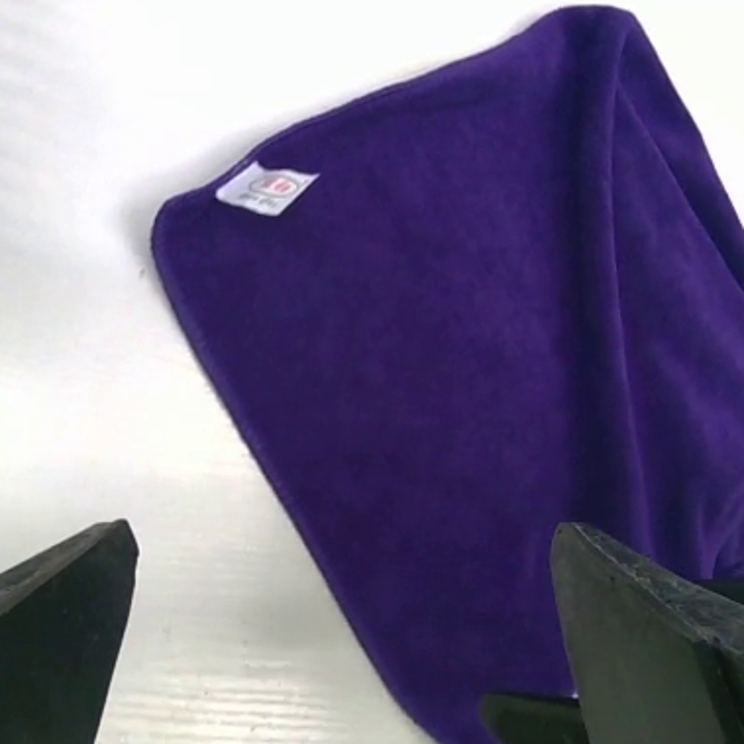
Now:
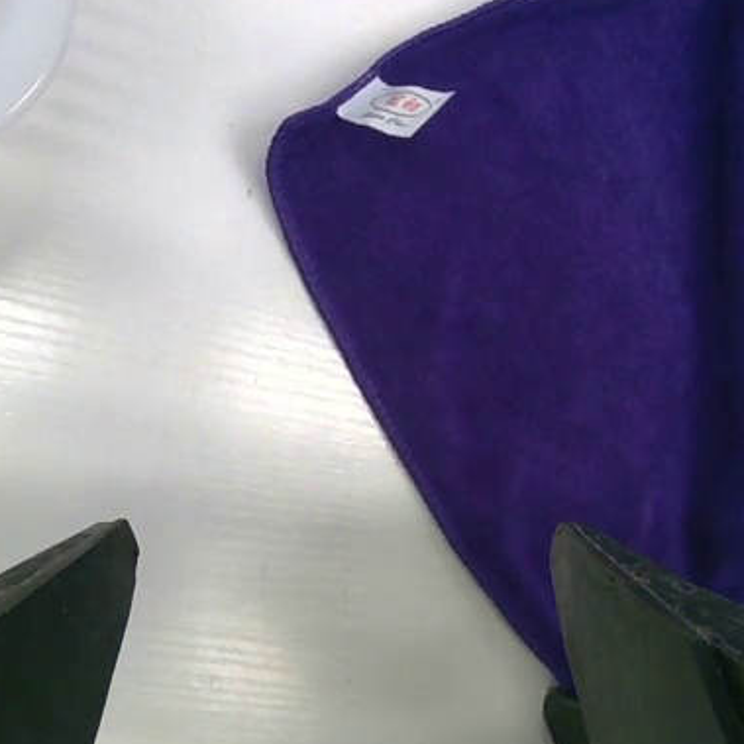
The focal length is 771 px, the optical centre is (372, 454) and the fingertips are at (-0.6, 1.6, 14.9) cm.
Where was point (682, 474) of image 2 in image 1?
[561, 516]
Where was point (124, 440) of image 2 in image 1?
[28, 505]
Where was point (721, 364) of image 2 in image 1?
[591, 414]
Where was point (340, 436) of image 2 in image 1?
[233, 495]
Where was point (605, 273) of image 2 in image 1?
[479, 336]
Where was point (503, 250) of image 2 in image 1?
[383, 317]
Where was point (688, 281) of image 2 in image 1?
[556, 340]
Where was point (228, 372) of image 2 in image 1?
[125, 437]
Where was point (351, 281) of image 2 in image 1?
[237, 347]
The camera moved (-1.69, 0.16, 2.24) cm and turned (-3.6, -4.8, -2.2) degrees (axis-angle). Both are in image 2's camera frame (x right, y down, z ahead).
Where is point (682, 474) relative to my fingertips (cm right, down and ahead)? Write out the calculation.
Same point in image 1: (561, 516)
Lens distortion: small
Corrected for the turn = (561, 516) rotated by (3.6, 4.8, 2.2) degrees = (629, 477)
Parallax in x = 629 - 682 = -53 px
Pixels from centre = 629 - 372 = 257 px
Depth = (focal length * move right - pixels from centre * move ahead) / parallax = (771 * (-1.69) - 257 * 2.24) / (-53) = (-1302.99 - 575.68) / (-53) = -1878.67 / (-53) = 35.4 cm
Right of the camera = (x - centre x) * depth / focal length = (682 - 372) * 35.4 / 771 = 14.2 cm
Down from the camera = (y - centre y) * depth / focal length = (474 - 454) * 35.4 / 771 = 0.9 cm
Offset = (right, down, depth) - fingertips = (14.2, 0.9, 35.4) - (-0.6, 1.6, 14.9) = (14.8, -0.7, 20.5) cm
Between the fingers? no
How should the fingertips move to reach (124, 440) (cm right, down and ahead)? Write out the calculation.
Same point in image 1: (28, 505)
Lens distortion: small, but the parallax is too slight for a reliable depth
Depth: about 25.0 cm
Right of the camera = (x - centre x) * depth / focal length = (124 - 372) * 25.0 / 771 = -8.0 cm
Down from the camera = (y - centre y) * depth / focal length = (440 - 454) * 25.0 / 771 = -0.5 cm
Offset = (right, down, depth) - fingertips = (-8.0, -0.5, 25.0) - (-0.6, 1.6, 14.9) = (-7.4, -2.1, 10.1) cm
Between the fingers? no
